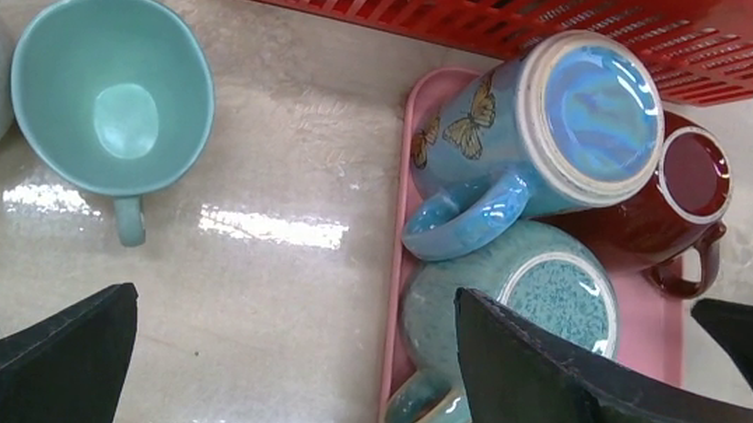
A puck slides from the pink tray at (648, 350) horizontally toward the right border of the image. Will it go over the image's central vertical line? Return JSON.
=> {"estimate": "no"}
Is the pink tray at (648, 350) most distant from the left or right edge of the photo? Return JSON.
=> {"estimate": "left"}
